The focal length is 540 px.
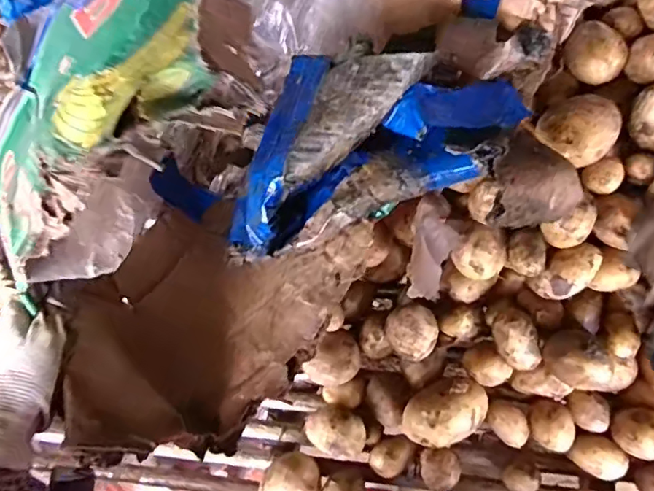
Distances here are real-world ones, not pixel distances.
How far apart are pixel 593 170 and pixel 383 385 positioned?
28.2cm

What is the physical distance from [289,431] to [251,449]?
0.143 feet

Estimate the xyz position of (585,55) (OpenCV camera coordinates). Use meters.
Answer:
(0.235, -0.173, 0.475)

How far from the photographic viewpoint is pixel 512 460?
51.5 cm

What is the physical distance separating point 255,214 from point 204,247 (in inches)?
5.43

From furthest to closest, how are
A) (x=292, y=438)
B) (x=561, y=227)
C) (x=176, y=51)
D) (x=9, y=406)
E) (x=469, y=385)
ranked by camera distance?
(x=292, y=438)
(x=469, y=385)
(x=561, y=227)
(x=9, y=406)
(x=176, y=51)

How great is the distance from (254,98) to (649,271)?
9.89 inches

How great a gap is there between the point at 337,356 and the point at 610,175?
0.986ft

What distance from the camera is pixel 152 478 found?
0.594 meters

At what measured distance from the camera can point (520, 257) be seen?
1.529 feet

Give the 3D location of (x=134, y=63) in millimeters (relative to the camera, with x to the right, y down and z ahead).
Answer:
(-104, -99, 299)

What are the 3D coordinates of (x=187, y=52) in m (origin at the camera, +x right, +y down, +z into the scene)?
(-0.074, -0.102, 0.290)

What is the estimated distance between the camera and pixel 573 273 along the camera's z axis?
18.33 inches

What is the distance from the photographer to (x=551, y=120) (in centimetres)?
45.4

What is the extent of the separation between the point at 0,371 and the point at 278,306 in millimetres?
200

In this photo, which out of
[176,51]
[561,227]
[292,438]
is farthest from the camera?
[292,438]

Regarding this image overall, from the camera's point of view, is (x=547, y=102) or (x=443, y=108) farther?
(x=547, y=102)

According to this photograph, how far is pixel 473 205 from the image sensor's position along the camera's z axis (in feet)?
1.528

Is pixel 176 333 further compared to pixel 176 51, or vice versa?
pixel 176 333

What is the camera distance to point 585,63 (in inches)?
18.81

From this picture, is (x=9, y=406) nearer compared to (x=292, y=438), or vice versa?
(x=9, y=406)

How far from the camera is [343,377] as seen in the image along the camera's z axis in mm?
528

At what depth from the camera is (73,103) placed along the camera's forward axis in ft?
0.980
